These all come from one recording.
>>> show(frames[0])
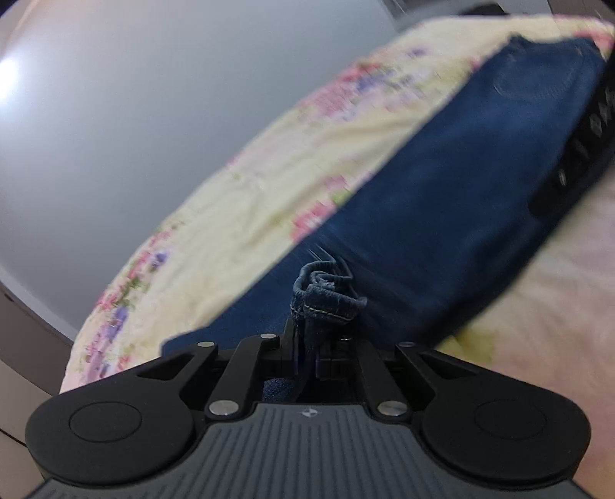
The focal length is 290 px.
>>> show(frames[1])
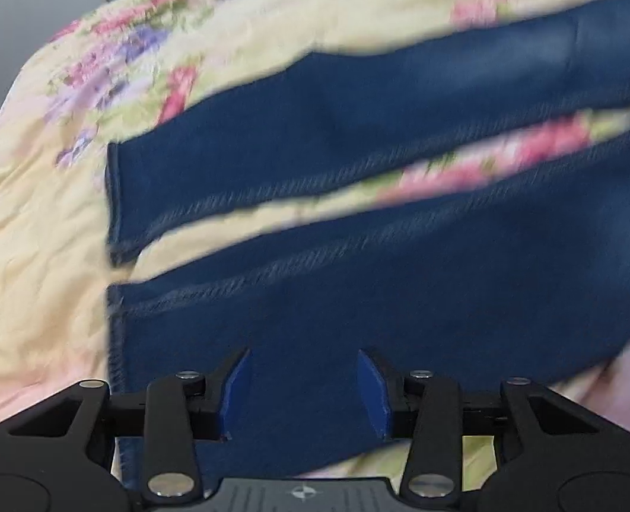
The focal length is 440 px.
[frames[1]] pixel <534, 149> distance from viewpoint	312 millimeters
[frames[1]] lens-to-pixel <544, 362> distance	223 millimeters
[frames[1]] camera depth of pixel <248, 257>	309 millimeters
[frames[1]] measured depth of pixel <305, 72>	413 millimeters
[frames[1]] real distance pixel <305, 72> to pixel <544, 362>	340 millimeters
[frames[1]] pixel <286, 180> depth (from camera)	351 millimeters
